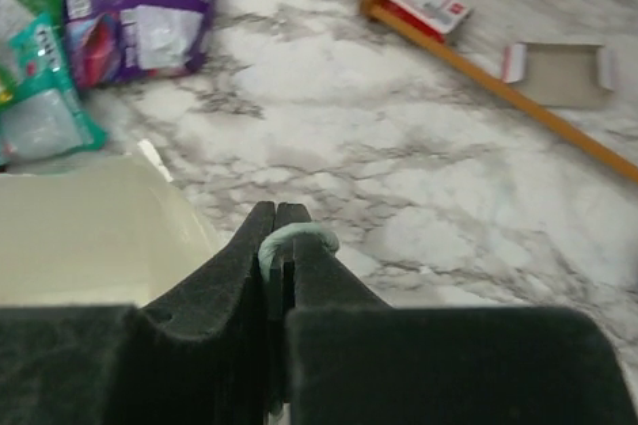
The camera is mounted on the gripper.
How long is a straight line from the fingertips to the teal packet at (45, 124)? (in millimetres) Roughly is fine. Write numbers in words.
Three hundred eighty-nine millimetres
